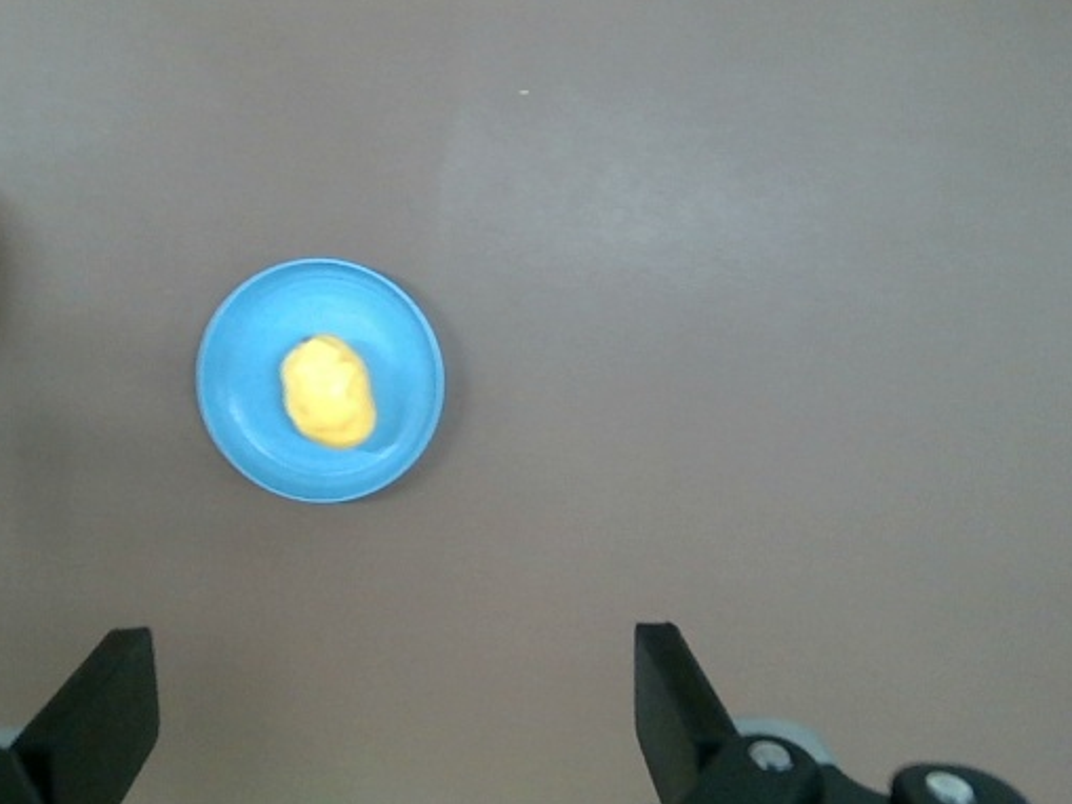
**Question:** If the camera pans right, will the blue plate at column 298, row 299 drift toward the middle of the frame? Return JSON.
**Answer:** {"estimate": "no"}

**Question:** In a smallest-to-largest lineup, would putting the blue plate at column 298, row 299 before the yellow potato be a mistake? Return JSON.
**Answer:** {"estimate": "yes"}

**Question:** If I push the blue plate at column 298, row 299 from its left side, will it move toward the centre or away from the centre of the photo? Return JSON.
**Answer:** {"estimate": "toward the centre"}

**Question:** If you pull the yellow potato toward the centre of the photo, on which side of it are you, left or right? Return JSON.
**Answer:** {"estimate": "right"}

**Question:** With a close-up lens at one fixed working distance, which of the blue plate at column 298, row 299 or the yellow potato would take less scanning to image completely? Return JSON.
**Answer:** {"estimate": "the yellow potato"}

